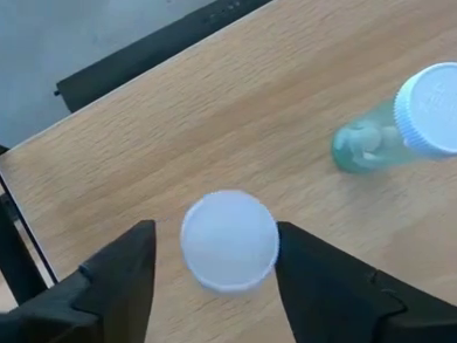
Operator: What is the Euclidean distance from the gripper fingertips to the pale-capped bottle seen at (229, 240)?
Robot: 1.0cm, roughly.
